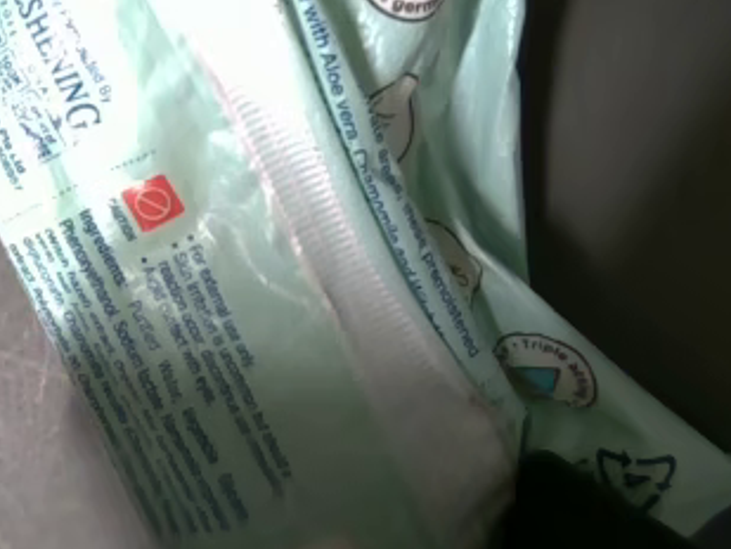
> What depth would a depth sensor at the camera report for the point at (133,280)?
3.3 inches.
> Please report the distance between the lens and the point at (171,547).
3.7 inches.
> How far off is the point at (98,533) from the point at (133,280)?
2.1 inches.
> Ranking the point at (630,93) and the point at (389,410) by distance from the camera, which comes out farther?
The point at (630,93).
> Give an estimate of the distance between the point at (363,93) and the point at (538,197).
1.5 inches.
